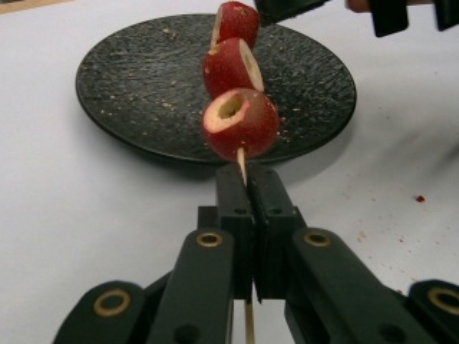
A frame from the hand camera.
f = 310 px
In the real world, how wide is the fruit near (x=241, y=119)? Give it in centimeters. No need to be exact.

3

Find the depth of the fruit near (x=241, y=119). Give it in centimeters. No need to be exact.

11

